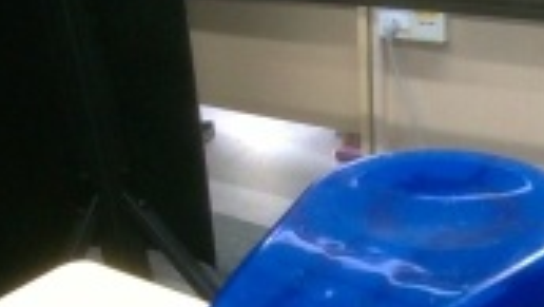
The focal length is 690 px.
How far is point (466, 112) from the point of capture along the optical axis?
5.449 ft

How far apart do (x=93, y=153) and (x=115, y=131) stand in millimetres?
69

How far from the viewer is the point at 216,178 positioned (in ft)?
8.222

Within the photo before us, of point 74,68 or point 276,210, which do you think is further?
point 276,210

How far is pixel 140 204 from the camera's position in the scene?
1639 mm

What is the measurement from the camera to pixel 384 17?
1.682 m

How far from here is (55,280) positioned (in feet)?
2.201

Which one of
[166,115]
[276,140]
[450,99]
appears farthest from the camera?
[276,140]

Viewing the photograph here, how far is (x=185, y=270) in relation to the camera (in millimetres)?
1581

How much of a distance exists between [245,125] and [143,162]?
140.4 centimetres

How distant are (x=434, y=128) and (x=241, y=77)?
1.985ft

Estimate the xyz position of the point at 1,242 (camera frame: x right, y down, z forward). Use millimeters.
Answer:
(-577, 196, 1545)

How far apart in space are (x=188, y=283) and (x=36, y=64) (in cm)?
56.5

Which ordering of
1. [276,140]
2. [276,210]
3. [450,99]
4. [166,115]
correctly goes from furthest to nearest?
1. [276,140]
2. [276,210]
3. [450,99]
4. [166,115]

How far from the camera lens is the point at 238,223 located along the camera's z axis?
216.9 centimetres

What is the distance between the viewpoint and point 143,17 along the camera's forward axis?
1.447 m

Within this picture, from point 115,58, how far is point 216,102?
0.641 m

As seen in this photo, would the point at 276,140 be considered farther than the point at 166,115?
Yes

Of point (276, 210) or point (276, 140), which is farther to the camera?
point (276, 140)

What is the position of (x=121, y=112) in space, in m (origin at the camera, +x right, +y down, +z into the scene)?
(-0.323, -0.085, 1.581)

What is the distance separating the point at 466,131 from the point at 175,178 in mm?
711

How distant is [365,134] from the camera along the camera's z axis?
6.043 ft

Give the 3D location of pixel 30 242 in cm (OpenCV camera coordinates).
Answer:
(-53.6, 20.3, 159.7)
